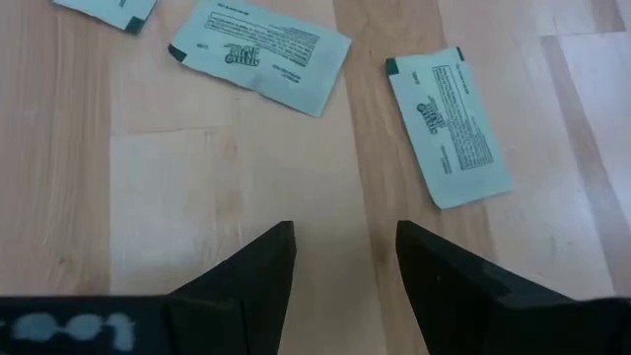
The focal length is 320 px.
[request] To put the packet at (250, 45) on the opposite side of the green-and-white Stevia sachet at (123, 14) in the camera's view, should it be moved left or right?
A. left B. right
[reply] A
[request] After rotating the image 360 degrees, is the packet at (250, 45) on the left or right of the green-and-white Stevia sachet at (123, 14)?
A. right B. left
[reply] A
